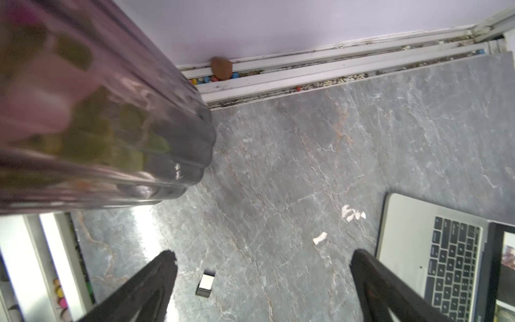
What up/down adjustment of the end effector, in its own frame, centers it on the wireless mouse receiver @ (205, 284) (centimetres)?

10.3 cm down

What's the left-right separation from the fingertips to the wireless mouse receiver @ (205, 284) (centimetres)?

5.5 cm to the left

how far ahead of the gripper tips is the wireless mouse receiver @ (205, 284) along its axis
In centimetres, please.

4.8 cm

